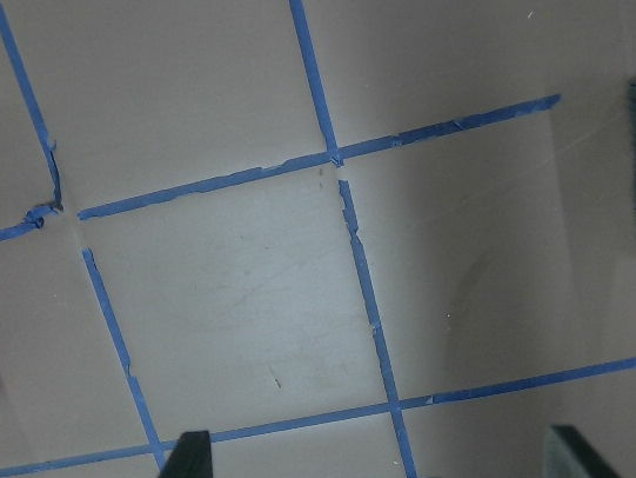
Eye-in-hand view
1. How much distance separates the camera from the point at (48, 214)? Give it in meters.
0.494 m, roughly.
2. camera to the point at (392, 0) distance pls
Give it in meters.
Somewhere near 0.424 m.
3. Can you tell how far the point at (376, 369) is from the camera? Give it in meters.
0.499 m, roughly.
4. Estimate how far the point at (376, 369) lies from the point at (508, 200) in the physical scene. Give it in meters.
About 0.190 m, straight-line.
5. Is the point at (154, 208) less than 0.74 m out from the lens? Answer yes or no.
yes
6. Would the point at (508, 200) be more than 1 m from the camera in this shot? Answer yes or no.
no
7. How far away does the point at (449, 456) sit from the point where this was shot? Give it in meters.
Roughly 0.513 m.
